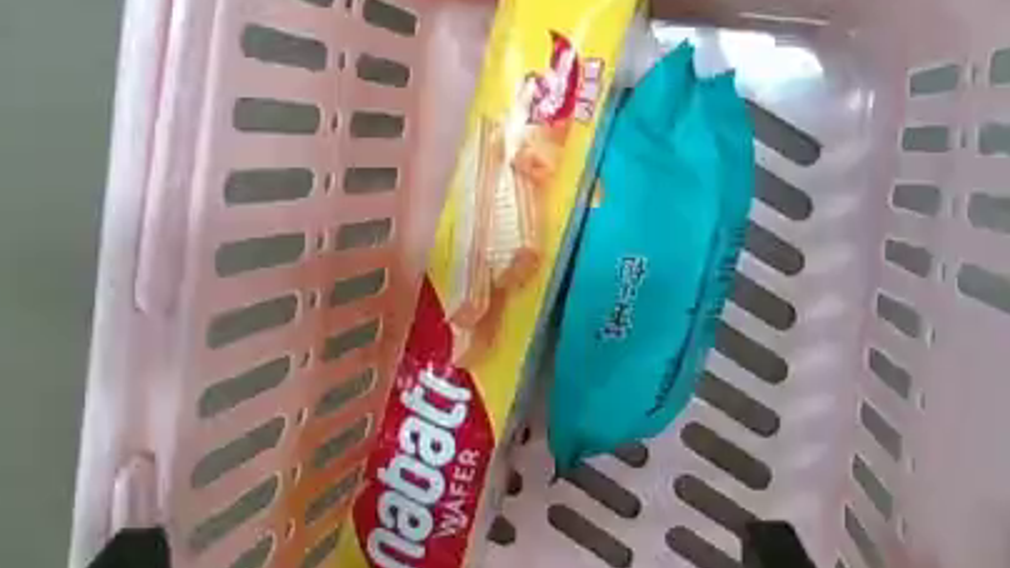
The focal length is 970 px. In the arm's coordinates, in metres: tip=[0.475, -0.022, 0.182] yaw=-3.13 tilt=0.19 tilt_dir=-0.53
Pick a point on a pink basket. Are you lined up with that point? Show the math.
Pink basket: at (216, 163)
Spot straight below the gripper: (564, 368)
Gap right in the picture ≈ -0.064 m
Gap up in the picture ≈ 0.061 m
Picture right, in the arm's axes = (cos(yaw), sin(yaw)) = (cos(-3.13), sin(-3.13)) = (-1.000, -0.012)
Picture up, in the arm's axes = (-sin(yaw), cos(yaw)) = (0.012, -1.000)
Move = gap right × picture right + gap up × picture up = -0.064 × (-1.000, -0.012) + 0.061 × (0.012, -1.000) = (0.065, -0.060) m
Goal = tip + move = (0.475, -0.022) + (0.065, -0.060) = (0.540, -0.082) m
Distance to move = √(0.065² + (-0.060)²) = 0.088 m
Lined up (within 0.02 m)? 0.088 ≥ 0.02, so no
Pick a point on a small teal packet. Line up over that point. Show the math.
Small teal packet: at (646, 251)
Spot straight below the gripper: (564, 368)
Gap right in the picture ≈ 0.024 m
Gap up in the picture ≈ 0.035 m
Picture right, in the arm's axes = (cos(yaw), sin(yaw)) = (cos(-3.13), sin(-3.13)) = (-1.000, -0.012)
Picture up, in the arm's axes = (-sin(yaw), cos(yaw)) = (0.012, -1.000)
Move = gap right × picture right + gap up × picture up = 0.024 × (-1.000, -0.012) + 0.035 × (0.012, -1.000) = (-0.024, -0.035) m
Goal = tip + move = (0.475, -0.022) + (-0.024, -0.035) = (0.451, -0.057) m
Distance to move = √((-0.024)² + (-0.035)²) = 0.042 m
Lined up already (within 0.02 m)? 0.042 ≥ 0.02, so no
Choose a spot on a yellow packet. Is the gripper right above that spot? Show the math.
Yellow packet: at (473, 316)
Spot straight below the gripper: (564, 368)
Gap right in the picture ≈ -0.016 m
Gap up in the picture ≈ 0.023 m
Picture right, in the arm's axes = (cos(yaw), sin(yaw)) = (cos(-3.13), sin(-3.13)) = (-1.000, -0.012)
Picture up, in the arm's axes = (-sin(yaw), cos(yaw)) = (0.012, -1.000)
Move = gap right × picture right + gap up × picture up = -0.016 × (-1.000, -0.012) + 0.023 × (0.012, -1.000) = (0.016, -0.023) m
Goal = tip + move = (0.475, -0.022) + (0.016, -0.023) = (0.491, -0.045) m
Distance to move = √(0.016² + (-0.023)²) = 0.028 m
Lined up (within 0.02 m)? 0.028 ≥ 0.02, so no
